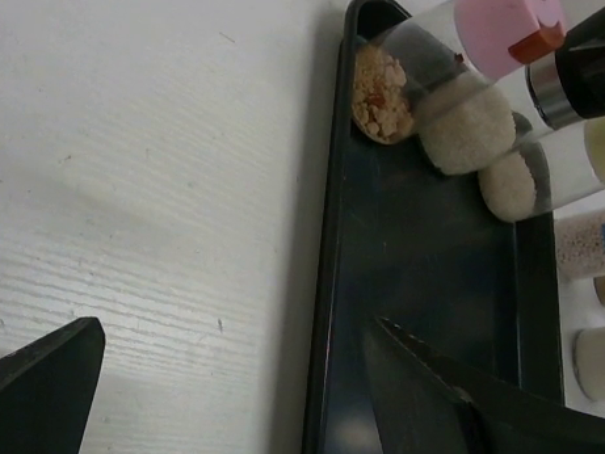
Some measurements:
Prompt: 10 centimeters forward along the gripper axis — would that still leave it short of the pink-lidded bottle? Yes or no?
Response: Yes.

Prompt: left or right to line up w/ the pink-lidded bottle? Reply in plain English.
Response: Going by the photo, right.

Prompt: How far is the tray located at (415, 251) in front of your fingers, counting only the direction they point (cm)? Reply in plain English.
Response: Approximately 13.6 centimeters.

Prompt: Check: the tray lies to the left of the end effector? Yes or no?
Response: No.

